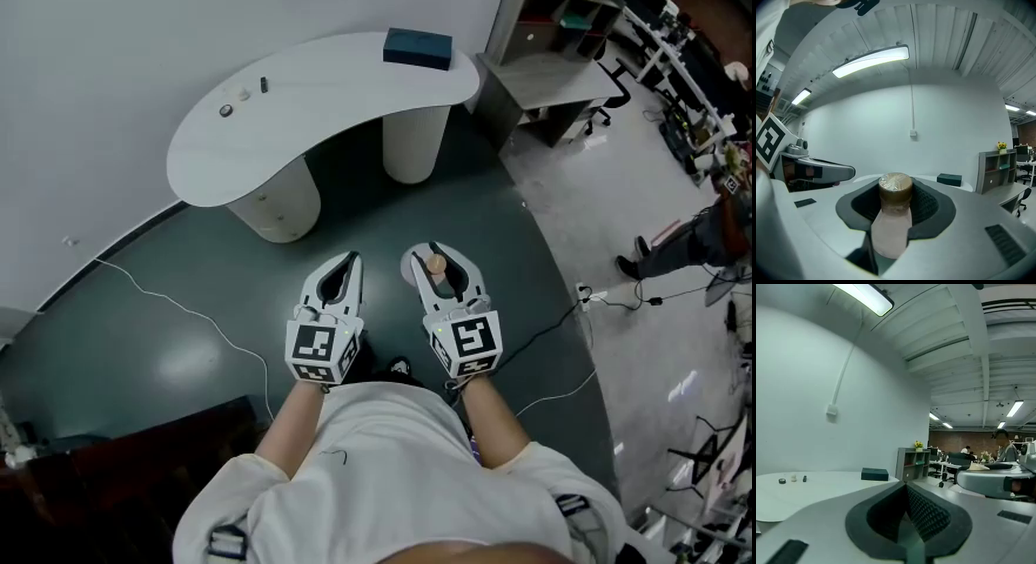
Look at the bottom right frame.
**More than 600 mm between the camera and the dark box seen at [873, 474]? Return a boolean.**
true

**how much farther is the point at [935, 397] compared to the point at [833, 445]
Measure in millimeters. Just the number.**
2076

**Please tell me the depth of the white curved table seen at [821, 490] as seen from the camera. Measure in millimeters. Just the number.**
536

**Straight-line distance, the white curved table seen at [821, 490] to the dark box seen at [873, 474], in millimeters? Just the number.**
437

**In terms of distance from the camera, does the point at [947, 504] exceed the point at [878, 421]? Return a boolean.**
false

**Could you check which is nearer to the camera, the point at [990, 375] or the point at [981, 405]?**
point at [990, 375]

